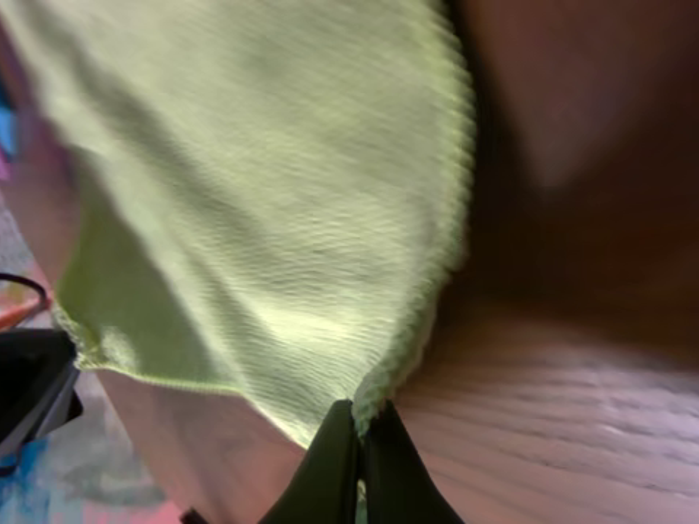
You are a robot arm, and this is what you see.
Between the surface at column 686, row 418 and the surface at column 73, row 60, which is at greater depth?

surface at column 73, row 60

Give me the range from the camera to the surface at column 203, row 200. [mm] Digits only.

165

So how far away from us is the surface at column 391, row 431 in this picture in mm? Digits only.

76

